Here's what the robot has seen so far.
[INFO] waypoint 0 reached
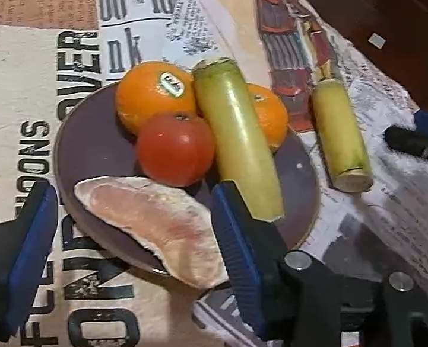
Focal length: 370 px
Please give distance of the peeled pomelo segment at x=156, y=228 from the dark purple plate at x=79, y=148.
0.085m
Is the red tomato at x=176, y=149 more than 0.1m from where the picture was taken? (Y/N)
Y
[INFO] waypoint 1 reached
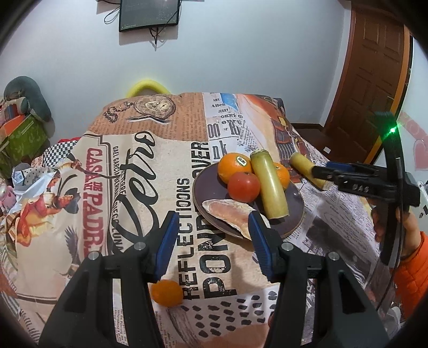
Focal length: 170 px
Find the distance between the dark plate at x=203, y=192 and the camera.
0.266m.
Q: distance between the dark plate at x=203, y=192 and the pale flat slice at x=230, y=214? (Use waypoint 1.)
Around 0.065m, point to point.
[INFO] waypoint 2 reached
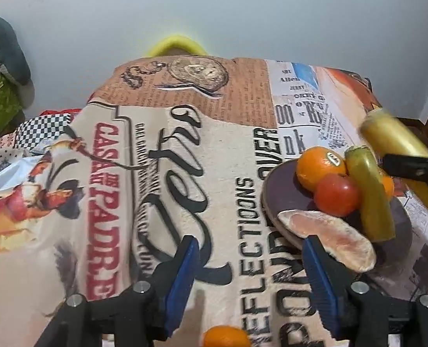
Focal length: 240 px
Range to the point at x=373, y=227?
Maybe 0.199m.
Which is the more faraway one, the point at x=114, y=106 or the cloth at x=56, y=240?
It's the point at x=114, y=106.
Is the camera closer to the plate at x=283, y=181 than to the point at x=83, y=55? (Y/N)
Y
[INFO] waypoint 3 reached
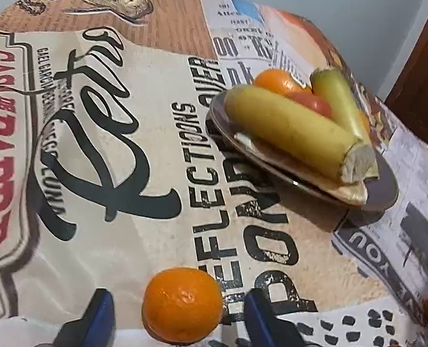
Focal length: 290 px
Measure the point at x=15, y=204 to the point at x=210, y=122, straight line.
approx 0.180m
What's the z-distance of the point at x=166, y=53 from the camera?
Approximately 0.352m.
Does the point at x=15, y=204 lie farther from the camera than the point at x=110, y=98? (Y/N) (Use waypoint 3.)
N
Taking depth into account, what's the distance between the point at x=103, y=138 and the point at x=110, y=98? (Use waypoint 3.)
~0.056m
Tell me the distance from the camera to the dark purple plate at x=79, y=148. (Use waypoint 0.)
Estimated at 0.241m.
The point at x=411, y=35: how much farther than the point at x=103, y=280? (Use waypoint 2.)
That's about 0.852m.
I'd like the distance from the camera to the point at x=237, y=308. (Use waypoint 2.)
Close to 0.179m.
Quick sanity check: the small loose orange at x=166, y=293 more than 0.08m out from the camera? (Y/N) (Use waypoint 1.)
Y
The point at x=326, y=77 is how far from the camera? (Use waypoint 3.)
Depth: 0.251m.
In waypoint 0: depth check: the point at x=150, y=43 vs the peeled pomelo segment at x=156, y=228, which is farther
I'd go with the point at x=150, y=43.
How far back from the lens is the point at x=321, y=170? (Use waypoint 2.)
I'd say 0.253m.
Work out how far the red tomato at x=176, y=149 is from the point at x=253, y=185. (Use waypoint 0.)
Roughly 0.053m.
